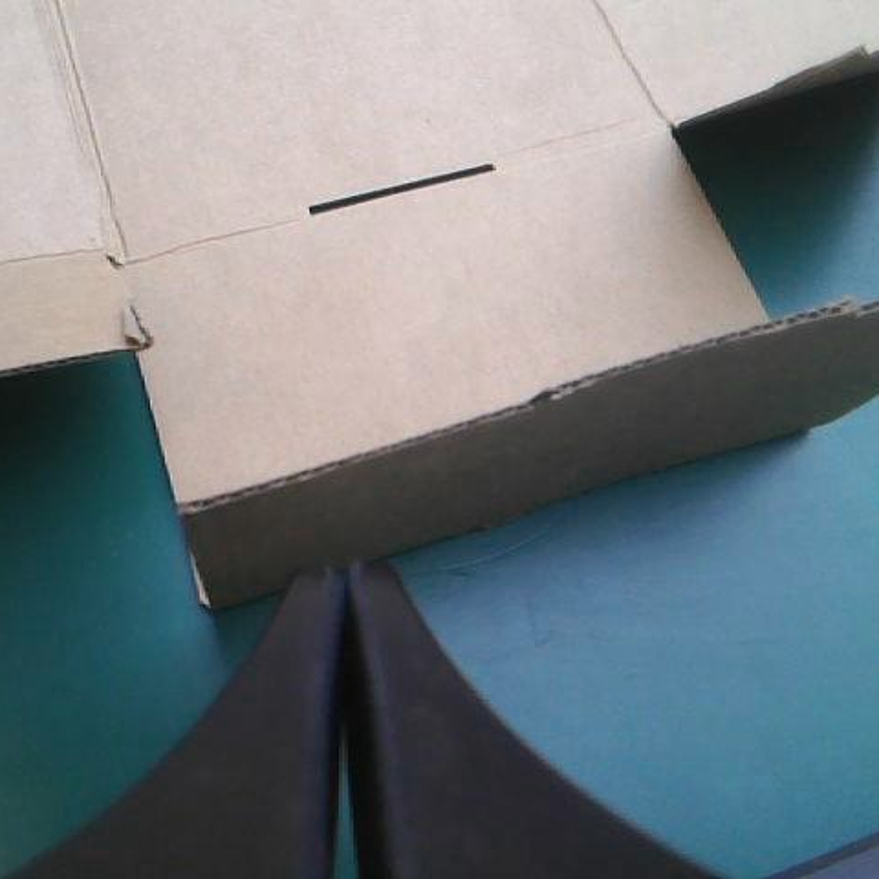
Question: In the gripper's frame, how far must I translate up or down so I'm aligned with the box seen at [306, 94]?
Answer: Move the gripper 5.9 cm up.

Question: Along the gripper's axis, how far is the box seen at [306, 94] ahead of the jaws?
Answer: Around 20.7 cm to go.

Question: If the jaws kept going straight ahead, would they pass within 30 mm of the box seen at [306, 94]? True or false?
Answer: False

